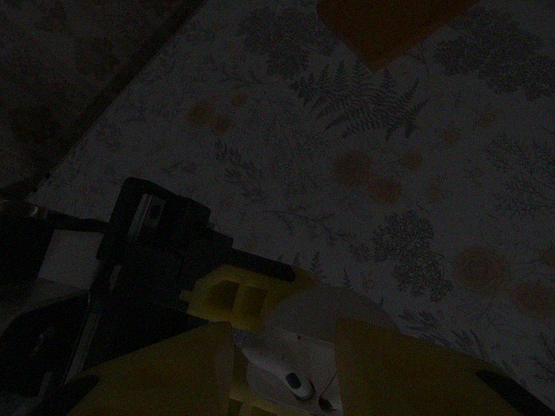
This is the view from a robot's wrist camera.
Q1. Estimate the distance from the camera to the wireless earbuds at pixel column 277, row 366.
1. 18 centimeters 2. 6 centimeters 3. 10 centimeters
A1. 3

